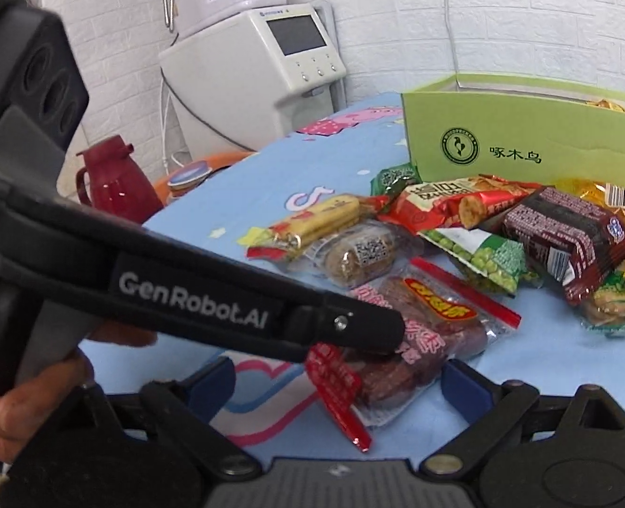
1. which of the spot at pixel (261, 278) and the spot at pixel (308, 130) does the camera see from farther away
Of the pair the spot at pixel (261, 278) and the spot at pixel (308, 130), the one farther out is the spot at pixel (308, 130).
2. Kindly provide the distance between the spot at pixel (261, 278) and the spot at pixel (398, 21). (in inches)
The spot at pixel (261, 278) and the spot at pixel (398, 21) are 32.7 inches apart.
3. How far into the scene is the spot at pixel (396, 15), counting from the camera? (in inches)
The camera is separated from the spot at pixel (396, 15) by 26.1 inches.
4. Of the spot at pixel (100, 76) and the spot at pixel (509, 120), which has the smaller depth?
Of the two, the spot at pixel (100, 76) and the spot at pixel (509, 120), the one nearest the camera is the spot at pixel (509, 120).
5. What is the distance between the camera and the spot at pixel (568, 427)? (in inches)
The camera's distance to the spot at pixel (568, 427) comes out to 2.1 inches.
